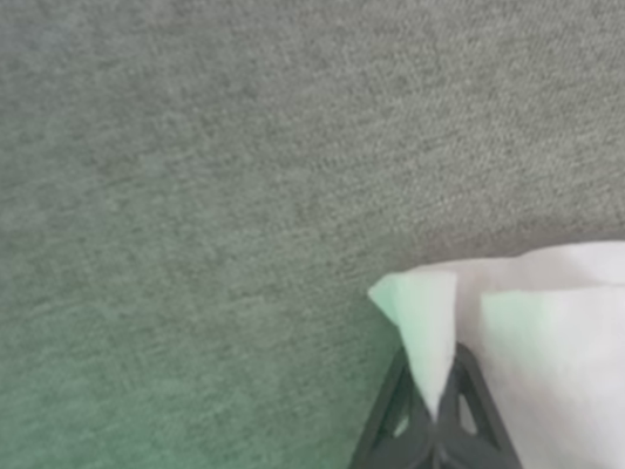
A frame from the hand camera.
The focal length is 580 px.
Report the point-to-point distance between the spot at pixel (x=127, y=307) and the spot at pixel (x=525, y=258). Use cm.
around 8.1 centimeters

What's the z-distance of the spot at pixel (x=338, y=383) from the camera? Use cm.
around 12.1 centimeters

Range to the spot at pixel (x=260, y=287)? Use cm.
around 12.2 centimeters

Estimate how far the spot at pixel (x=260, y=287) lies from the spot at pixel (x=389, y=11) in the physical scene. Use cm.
around 6.5 centimeters

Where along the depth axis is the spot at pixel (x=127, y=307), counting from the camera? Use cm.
around 12.2 centimeters

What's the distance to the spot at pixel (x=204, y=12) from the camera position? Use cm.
around 12.6 centimeters

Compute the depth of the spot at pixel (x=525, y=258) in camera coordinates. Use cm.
around 11.8 centimeters

